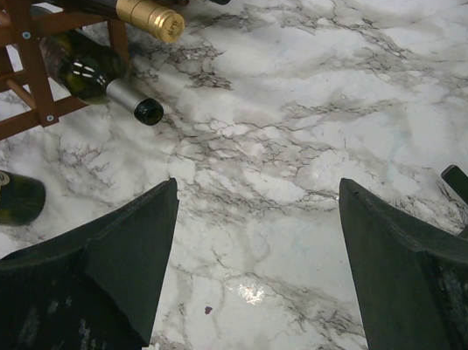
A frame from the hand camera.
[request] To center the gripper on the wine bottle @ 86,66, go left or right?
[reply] Left, as far as I can tell.
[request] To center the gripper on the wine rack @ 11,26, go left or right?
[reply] Left, as far as I can tell.
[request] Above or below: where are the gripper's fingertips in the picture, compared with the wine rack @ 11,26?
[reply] The gripper's fingertips appear below the wine rack @ 11,26 in the picture.
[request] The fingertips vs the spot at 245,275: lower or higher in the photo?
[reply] In the photo, the fingertips appear higher than the spot at 245,275.
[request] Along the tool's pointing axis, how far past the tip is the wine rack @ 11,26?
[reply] Still 23.4 cm.
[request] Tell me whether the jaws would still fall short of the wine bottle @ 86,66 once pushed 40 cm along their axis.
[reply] Nope
